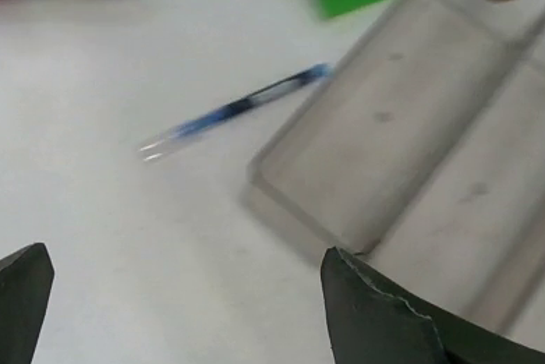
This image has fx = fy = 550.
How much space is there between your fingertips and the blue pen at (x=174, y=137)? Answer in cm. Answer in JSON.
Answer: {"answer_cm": 23}
